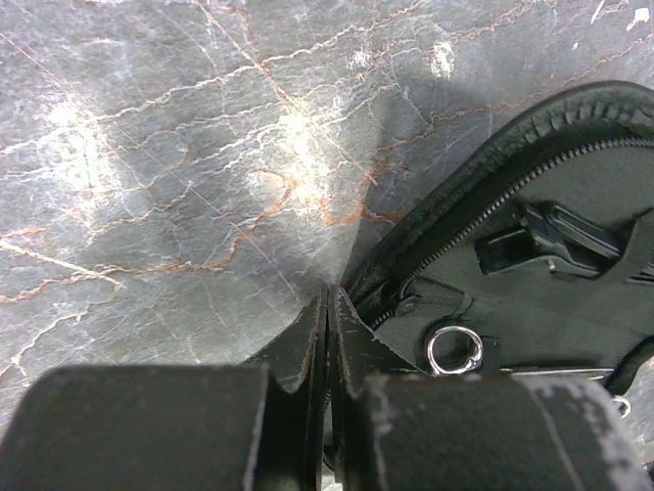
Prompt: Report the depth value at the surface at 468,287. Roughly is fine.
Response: about 17 cm

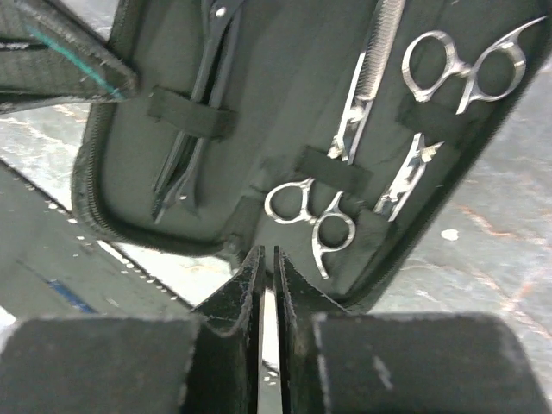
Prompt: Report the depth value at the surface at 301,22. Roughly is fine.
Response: about 19 cm

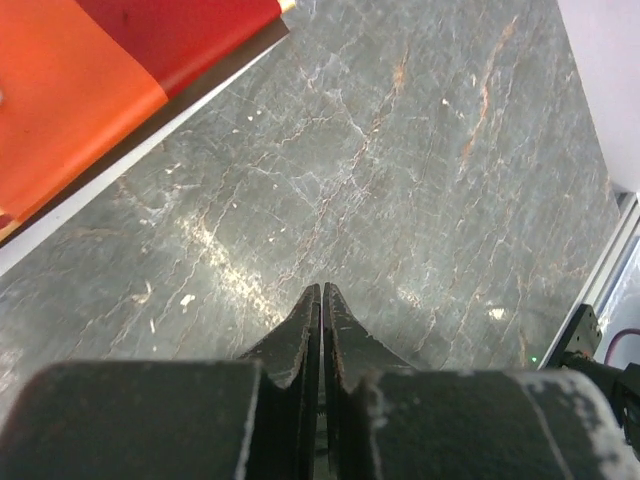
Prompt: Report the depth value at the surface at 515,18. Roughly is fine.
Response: about 39 cm

